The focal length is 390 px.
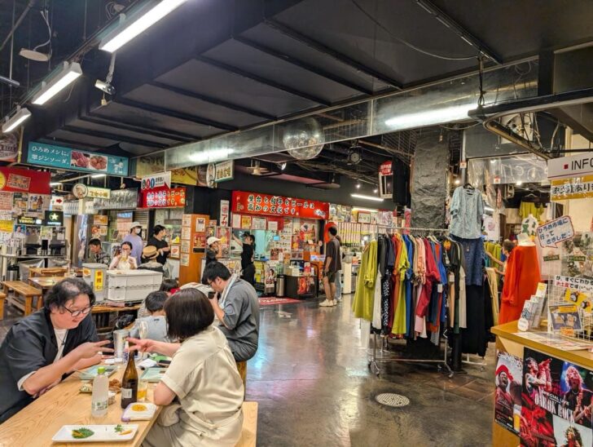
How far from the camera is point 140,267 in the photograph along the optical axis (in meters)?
6.71

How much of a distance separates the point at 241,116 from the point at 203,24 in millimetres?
2002

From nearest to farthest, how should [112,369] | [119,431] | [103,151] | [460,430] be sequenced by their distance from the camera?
1. [119,431]
2. [112,369]
3. [460,430]
4. [103,151]

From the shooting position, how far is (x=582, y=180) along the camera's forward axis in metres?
3.03

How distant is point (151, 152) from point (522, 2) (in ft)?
25.3

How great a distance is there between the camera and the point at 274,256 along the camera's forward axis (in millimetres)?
11664

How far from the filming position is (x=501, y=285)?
738cm

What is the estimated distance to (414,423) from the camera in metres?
3.84

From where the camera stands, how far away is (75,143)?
848 centimetres

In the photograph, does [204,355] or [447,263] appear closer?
[204,355]

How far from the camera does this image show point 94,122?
6.46 metres

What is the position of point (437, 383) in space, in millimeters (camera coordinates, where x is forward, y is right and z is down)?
(4949, 1790, 2027)

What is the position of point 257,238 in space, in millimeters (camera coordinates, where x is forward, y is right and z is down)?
(12203, -1208, 471)

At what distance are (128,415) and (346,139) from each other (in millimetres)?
4223

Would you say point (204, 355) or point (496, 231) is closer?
point (204, 355)

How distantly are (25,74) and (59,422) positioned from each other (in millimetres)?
8755

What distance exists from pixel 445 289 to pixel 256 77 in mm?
3512

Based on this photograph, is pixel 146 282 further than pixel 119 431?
Yes

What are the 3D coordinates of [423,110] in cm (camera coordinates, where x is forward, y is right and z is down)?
(442, 143, -128)

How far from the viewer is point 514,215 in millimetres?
13641

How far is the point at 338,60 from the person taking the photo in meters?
3.77

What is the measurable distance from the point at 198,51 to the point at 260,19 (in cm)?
96

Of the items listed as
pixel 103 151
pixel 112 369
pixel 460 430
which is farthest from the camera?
pixel 103 151
